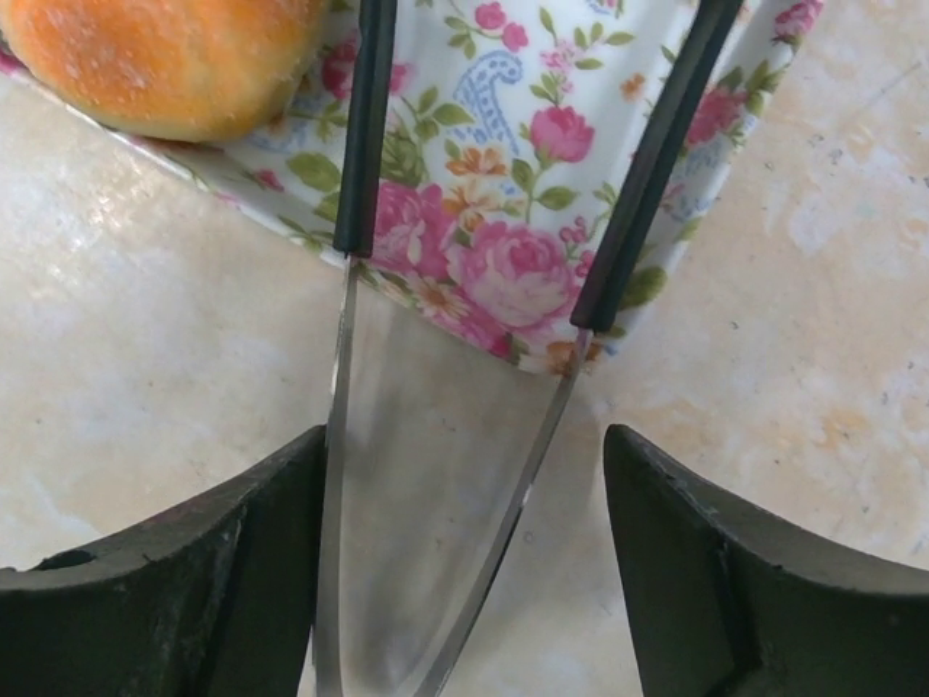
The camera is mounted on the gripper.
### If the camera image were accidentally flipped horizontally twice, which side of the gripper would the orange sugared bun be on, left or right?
left

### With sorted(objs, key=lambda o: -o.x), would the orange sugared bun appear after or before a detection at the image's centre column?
after

